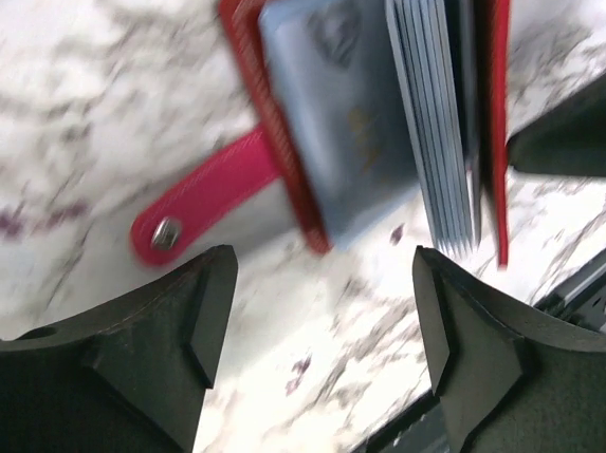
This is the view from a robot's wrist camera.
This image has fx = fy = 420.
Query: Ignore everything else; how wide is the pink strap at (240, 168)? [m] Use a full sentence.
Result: The pink strap at (240, 168) has a width of 0.019 meters.
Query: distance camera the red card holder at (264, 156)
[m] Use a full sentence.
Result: In this image, the depth of the red card holder at (264, 156) is roughly 0.148 meters.
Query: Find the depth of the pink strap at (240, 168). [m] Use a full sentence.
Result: Seen from the camera, the pink strap at (240, 168) lies at a depth of 0.144 meters.
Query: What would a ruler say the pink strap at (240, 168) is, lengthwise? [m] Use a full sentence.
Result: Lengthwise, the pink strap at (240, 168) comes in at around 0.056 meters.
